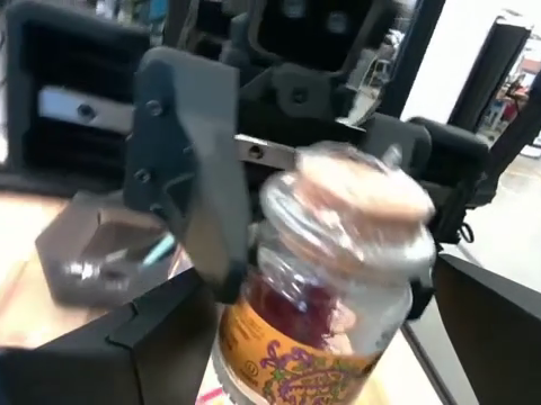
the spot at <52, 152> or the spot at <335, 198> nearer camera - the spot at <335, 198>
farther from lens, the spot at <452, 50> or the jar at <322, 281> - the spot at <452, 50>
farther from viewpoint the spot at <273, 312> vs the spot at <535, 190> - the spot at <535, 190>
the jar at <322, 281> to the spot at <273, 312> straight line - 0.013 m
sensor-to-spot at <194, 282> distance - 0.089 m
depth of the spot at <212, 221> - 0.091 m
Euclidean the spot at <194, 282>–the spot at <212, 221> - 0.015 m
